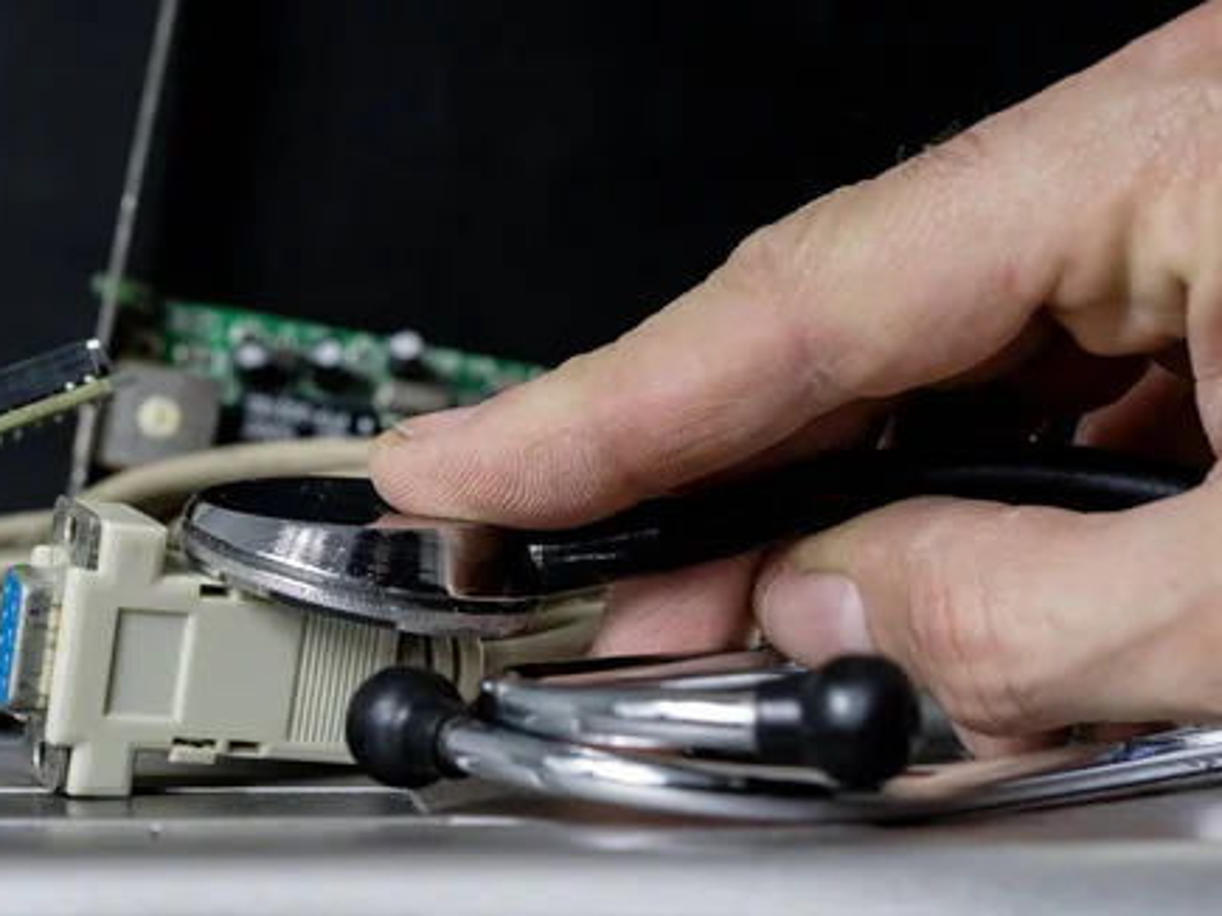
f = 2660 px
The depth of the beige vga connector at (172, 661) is 29.2 cm.
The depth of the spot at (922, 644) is 28.9 cm.
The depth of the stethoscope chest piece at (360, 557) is 28.7 cm.
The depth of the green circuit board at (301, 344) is 48.4 cm.
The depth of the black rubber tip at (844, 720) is 24.7 cm.
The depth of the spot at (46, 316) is 47.6 cm.
